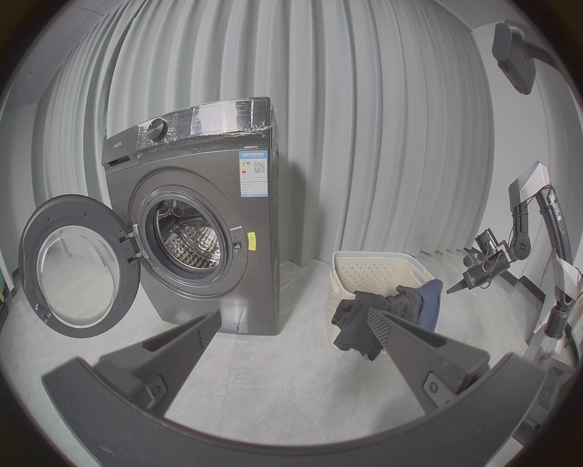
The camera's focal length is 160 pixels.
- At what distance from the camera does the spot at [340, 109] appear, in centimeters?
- 75 centimeters
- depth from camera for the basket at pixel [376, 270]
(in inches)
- 26 inches
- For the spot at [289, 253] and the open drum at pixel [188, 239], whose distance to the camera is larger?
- The spot at [289, 253]
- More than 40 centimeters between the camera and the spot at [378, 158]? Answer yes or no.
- Yes
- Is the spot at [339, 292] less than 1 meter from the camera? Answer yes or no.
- Yes
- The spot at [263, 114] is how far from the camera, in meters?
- 0.30 meters
